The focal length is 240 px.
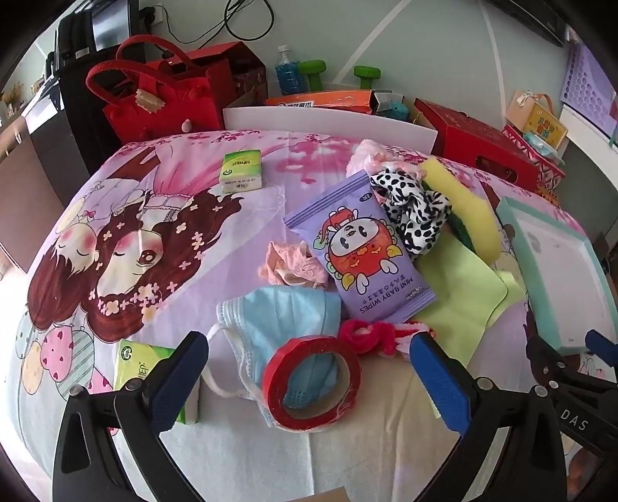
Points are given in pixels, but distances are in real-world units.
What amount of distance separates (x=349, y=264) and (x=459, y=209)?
8.9cm

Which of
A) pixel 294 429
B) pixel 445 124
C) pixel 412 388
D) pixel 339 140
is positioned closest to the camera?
pixel 294 429

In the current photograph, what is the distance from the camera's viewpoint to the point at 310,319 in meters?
0.142

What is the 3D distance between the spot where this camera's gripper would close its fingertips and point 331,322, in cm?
1.9

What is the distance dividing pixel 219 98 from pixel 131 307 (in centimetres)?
39.2

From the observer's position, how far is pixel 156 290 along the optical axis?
0.568 feet

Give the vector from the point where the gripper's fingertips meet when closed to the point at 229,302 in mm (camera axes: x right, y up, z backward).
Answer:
(-49, 12, -10)

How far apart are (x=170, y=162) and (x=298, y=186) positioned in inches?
8.44

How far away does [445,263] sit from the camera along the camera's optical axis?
0.534 ft

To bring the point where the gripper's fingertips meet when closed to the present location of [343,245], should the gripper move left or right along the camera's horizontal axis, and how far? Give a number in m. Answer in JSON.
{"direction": "right", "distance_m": 0.022}

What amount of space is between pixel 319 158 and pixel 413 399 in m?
0.295

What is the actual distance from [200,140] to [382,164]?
348 mm

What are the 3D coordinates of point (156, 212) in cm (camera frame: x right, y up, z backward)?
(-17.4, 6.2, -22.8)

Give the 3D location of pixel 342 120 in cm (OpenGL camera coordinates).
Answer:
(6.1, 25.7, -36.0)

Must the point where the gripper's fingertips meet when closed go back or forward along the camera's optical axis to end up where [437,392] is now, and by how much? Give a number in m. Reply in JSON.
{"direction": "back", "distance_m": 0.058}

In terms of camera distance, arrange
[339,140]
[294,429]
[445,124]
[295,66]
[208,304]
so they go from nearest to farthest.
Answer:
[294,429] < [208,304] < [339,140] < [445,124] < [295,66]

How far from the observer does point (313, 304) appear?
0.145 metres

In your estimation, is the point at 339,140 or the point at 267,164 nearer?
the point at 267,164

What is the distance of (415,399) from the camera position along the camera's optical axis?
0.133 m

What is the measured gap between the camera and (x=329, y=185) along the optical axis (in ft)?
0.865

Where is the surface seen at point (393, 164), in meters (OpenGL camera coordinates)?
(0.055, 0.065, -0.135)

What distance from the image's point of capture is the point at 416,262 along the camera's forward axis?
177 millimetres

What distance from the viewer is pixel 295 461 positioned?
0.109 meters

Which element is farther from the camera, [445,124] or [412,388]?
[445,124]

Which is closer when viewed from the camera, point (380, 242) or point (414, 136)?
point (380, 242)

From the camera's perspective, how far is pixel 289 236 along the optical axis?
0.213 metres

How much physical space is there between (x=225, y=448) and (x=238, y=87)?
600 mm
